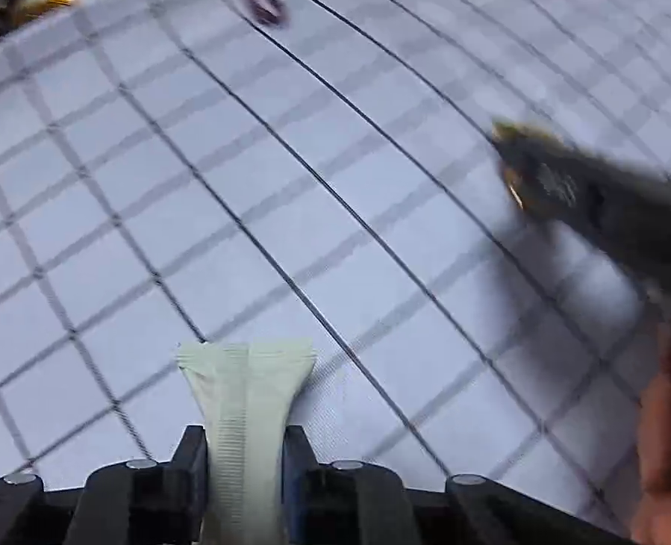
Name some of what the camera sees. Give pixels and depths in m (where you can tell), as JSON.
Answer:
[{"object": "pale green-white sachet", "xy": [245, 391]}, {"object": "checked tablecloth", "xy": [92, 197], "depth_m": 0.226}]

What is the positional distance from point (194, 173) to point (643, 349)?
0.208m

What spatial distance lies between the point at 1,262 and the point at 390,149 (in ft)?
0.587

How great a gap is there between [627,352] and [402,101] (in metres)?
0.153

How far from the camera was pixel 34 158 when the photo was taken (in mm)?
233

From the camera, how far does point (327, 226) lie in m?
0.226

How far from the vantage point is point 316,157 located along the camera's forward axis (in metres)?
0.242

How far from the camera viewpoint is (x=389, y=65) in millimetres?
271

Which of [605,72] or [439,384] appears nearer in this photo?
[439,384]

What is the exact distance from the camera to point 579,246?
0.231 metres

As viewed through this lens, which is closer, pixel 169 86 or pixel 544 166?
pixel 544 166

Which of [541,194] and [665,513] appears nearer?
[665,513]

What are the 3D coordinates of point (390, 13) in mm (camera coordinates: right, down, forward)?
(35, -146, 291)

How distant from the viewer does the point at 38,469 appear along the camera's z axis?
0.173 meters

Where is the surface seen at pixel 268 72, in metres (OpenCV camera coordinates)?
(-0.031, -0.100, 0.264)

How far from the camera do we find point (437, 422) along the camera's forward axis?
19.4 centimetres

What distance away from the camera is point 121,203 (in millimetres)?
226

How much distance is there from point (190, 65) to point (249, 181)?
0.082m
